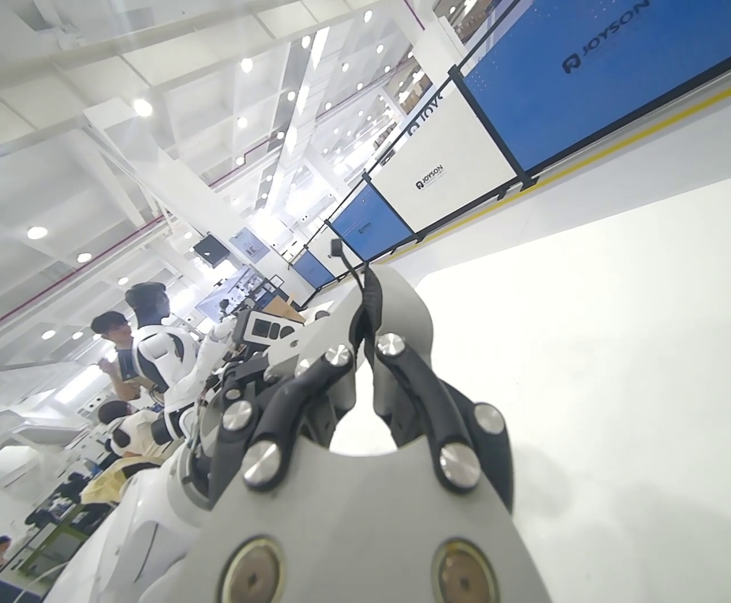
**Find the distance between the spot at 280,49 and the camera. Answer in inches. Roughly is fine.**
231

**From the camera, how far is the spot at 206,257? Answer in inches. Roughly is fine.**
189

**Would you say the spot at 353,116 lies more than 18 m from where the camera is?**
No

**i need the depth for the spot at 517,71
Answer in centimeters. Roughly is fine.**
176

